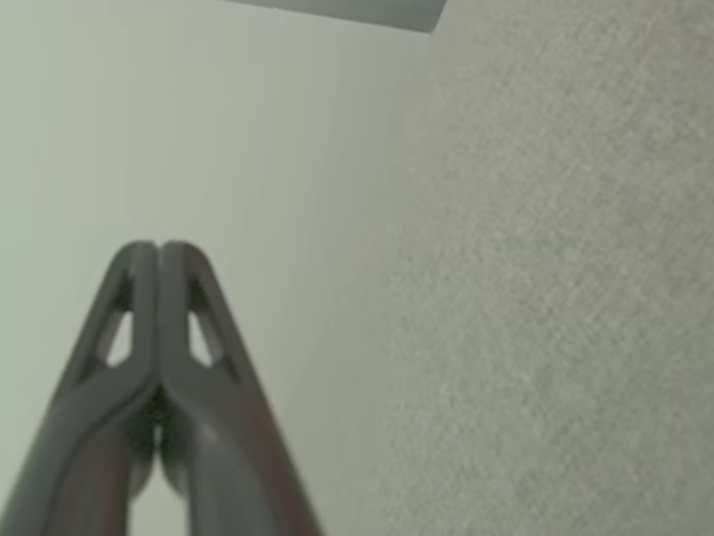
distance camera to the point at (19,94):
68cm
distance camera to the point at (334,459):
44cm
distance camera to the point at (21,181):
73cm
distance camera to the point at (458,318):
32cm
